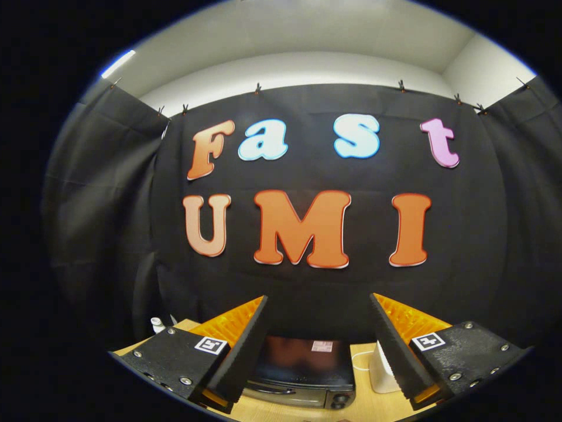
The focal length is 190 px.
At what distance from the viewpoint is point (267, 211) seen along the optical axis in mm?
851

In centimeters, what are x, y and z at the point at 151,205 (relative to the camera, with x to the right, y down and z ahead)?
(-94.5, -5.7, 116.2)

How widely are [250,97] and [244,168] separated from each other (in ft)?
2.060

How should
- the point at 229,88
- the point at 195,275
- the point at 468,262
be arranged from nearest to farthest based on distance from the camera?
1. the point at 468,262
2. the point at 195,275
3. the point at 229,88

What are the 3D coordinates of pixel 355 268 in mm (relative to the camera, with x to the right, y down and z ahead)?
(293, 264, 695)

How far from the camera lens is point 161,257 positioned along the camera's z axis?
1.011m

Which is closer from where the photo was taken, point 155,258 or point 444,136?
point 444,136

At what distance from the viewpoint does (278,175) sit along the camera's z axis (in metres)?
0.872

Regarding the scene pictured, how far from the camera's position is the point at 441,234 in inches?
23.74

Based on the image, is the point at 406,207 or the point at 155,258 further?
the point at 155,258

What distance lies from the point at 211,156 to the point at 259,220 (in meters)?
0.553

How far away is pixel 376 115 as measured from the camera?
773 millimetres

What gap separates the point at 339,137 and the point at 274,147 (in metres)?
0.322

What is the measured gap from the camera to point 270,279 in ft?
2.623

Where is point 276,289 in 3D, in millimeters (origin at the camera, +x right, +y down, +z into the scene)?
(-31, 394, 781)

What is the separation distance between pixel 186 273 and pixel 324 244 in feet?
2.625

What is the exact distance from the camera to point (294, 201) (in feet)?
2.707

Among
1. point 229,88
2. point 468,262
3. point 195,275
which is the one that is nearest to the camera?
point 468,262

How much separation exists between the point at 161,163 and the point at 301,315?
1.461 meters

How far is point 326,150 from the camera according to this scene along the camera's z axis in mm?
819

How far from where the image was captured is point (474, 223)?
0.546 metres

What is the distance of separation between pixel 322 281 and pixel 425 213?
55.7 cm
